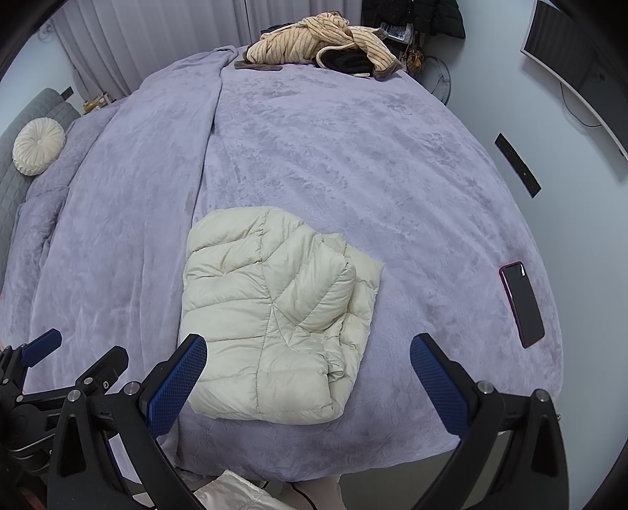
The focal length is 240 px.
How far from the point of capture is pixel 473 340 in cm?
30.1

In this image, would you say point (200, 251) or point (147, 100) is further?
point (147, 100)

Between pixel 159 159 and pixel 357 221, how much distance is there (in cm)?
51.8

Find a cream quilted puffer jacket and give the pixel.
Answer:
(275, 313)

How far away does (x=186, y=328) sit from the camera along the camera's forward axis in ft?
0.889

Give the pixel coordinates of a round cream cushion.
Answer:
(37,146)

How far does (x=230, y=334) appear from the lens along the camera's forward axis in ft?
0.811

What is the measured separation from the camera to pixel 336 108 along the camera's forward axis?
0.554m

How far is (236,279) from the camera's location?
0.269 m

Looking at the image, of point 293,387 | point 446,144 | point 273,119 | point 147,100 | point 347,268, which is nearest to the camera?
point 293,387

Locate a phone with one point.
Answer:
(521, 304)

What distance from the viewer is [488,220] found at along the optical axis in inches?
15.06

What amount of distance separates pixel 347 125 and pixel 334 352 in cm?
51.5

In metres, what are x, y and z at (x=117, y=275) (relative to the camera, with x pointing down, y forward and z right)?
(0.017, 0.377, -0.387)

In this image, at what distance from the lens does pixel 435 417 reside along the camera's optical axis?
10.40 inches

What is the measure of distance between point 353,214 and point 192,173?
1.191ft

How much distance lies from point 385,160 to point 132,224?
22.38 inches

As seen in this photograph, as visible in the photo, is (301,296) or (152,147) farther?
(152,147)

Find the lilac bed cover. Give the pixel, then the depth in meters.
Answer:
(411,188), 0.431 meters

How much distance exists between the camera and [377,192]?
0.434 metres

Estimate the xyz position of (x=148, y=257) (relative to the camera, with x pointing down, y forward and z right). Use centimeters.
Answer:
(-1.9, 39.7, -31.2)
